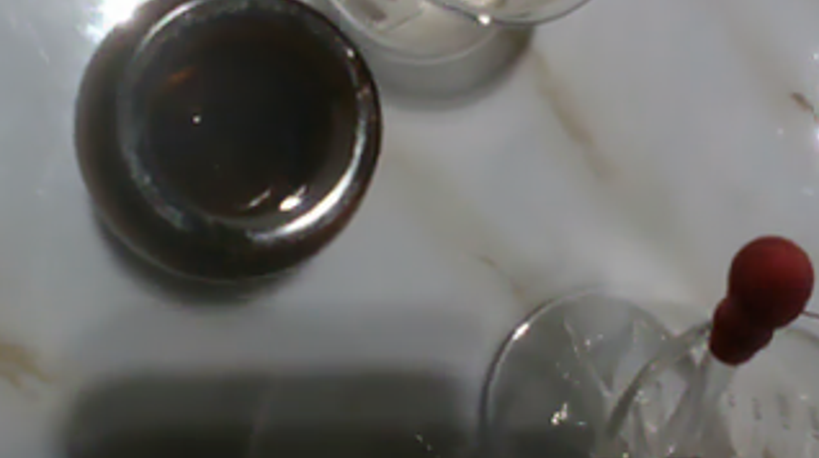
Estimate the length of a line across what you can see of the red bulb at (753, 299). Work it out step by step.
True span ~ 1.2 cm
Endpoints: (727, 290), (797, 316)
Apparent span = sqrt((797 - 727)**2 + (316 - 290)**2) = 75 px
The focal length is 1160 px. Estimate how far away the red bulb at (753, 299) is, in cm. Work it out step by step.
Depth = focal length * true span / apparent span = 1160 * 1.2 / 75 = 18.6 cm
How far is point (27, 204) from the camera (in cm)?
27.1
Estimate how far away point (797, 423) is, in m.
0.328
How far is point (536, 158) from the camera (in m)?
0.305
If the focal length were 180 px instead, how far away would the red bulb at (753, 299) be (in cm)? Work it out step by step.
Depth = focal length * true span / apparent span = 180 * 1.2 / 75 = 2.9 cm
